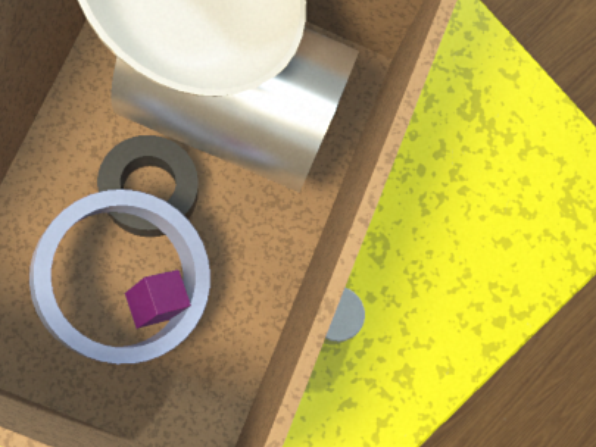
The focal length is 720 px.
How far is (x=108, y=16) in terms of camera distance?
332 mm

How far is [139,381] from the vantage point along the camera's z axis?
16.30 inches

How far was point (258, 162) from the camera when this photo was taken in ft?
1.26

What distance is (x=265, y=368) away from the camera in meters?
0.42

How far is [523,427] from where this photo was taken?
117.2 cm

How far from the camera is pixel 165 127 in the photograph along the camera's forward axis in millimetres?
388

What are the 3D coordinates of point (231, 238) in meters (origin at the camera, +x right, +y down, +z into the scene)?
(-0.041, 0.010, 0.443)

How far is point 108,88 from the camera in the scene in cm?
45.7

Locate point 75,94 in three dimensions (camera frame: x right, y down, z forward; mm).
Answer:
(-137, -79, 453)

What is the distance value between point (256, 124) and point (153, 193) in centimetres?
10.6

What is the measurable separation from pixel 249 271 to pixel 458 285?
0.13 metres

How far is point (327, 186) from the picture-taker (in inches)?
18.09

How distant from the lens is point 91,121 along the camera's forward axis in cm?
45.0

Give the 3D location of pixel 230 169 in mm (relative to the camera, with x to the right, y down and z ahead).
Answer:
(-42, -33, 454)
